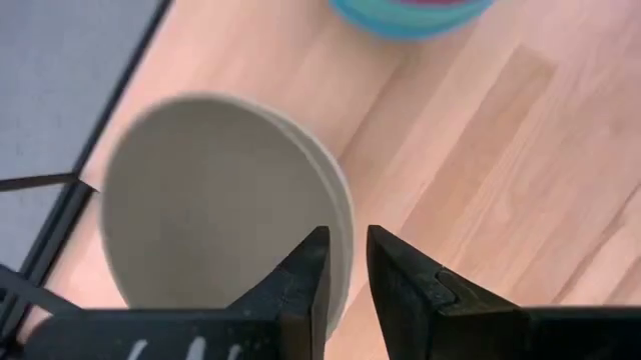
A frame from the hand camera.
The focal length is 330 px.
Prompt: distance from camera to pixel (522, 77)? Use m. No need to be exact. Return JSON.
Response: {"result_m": 0.32}

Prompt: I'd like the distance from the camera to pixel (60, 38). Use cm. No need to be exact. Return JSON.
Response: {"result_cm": 100}

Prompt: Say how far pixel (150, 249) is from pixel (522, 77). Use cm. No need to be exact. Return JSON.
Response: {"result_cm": 36}

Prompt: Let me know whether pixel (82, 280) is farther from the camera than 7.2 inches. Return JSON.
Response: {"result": true}

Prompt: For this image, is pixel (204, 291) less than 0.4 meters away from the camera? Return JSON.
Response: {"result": true}

